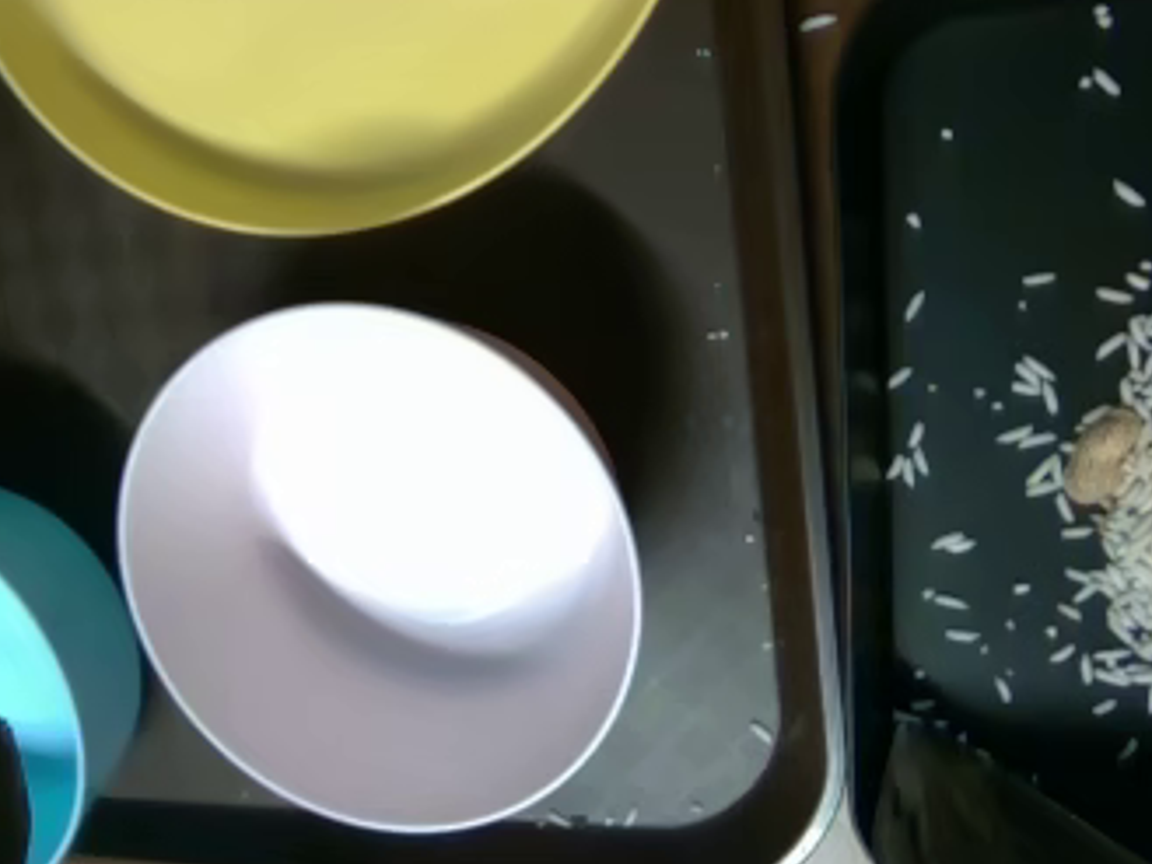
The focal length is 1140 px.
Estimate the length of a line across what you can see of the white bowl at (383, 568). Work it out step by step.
True size: about 11.9 cm
Edges: (120, 568), (639, 568)
Size in pixels = 639 - 120 = 519 px
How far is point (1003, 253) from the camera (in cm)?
23.0
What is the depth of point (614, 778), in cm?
28.8
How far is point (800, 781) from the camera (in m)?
0.269
